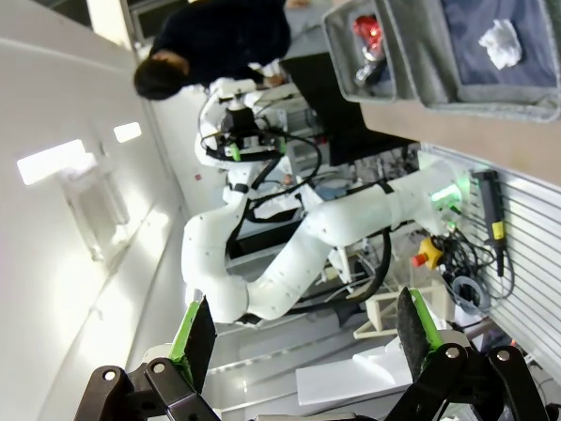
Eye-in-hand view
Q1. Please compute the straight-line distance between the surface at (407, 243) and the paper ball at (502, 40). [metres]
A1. 2.59 meters

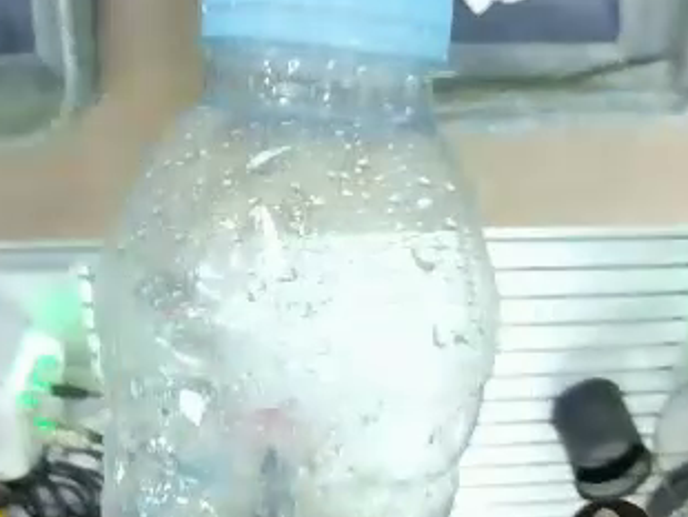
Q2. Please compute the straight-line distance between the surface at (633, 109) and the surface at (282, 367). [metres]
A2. 0.39 meters

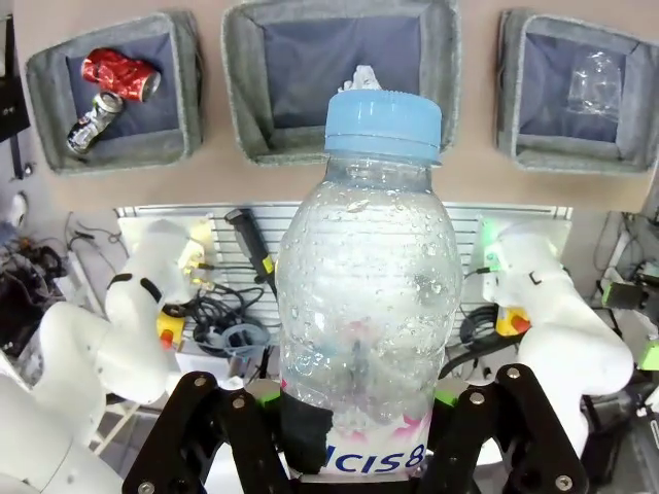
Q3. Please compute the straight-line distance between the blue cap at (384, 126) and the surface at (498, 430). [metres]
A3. 0.10 meters

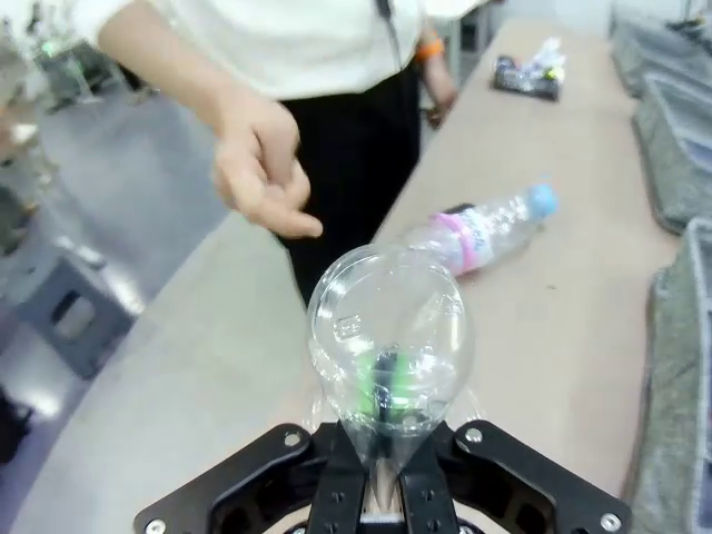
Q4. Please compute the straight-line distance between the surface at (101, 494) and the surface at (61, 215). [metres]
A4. 1.87 meters

